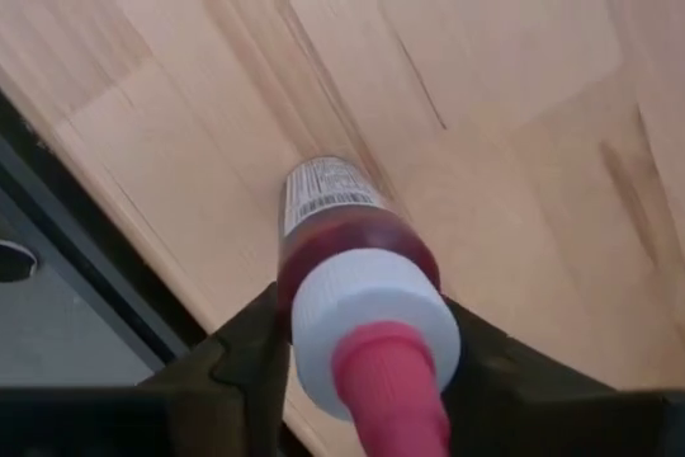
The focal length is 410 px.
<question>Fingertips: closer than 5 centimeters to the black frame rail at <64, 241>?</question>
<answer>No</answer>
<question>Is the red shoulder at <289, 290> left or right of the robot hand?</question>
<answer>Aligning the TCP with the red shoulder at <289, 290> requires a shift to the left.</answer>
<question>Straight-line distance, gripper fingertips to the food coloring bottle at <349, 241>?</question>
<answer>The distance separating the food coloring bottle at <349, 241> from the fingertips is 0.032 meters.</answer>
